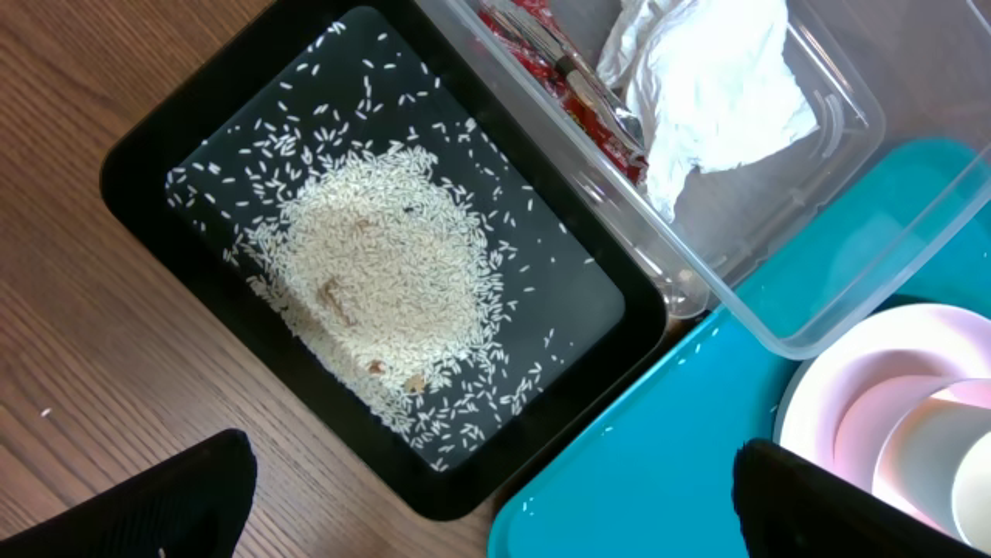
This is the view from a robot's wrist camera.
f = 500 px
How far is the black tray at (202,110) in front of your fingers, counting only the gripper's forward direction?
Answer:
About 21.8 centimeters along the axis.
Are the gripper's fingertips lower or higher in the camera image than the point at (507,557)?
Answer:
In the camera image, the gripper's fingertips appear higher than the point at (507,557).
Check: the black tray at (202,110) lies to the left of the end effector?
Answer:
Yes
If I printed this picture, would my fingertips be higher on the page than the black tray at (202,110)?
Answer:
No.
